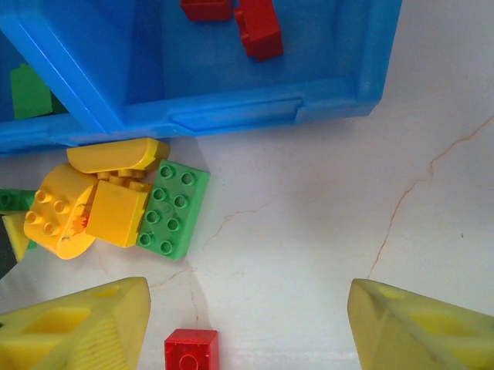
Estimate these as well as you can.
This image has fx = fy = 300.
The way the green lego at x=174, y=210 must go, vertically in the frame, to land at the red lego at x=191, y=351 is down.
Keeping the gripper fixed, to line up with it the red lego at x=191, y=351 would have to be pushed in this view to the right.
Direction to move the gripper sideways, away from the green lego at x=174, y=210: right.
